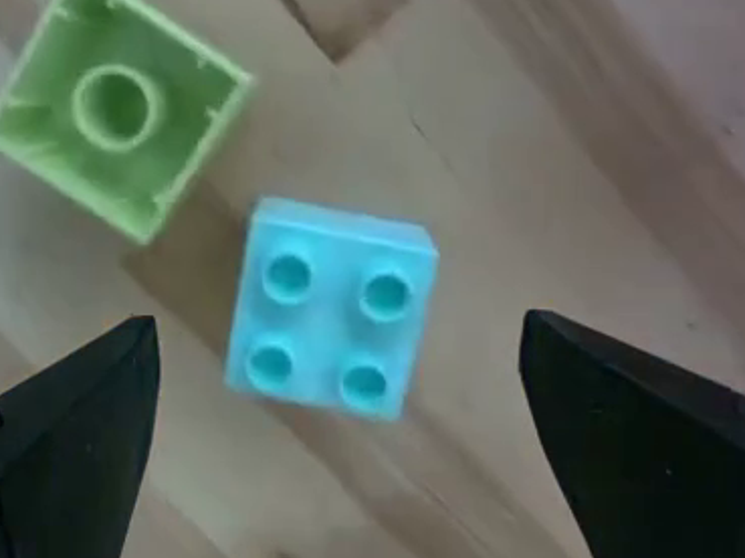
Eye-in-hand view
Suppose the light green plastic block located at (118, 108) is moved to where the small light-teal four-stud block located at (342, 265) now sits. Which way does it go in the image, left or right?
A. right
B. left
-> A.
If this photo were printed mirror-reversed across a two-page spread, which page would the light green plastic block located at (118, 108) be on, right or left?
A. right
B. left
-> A.
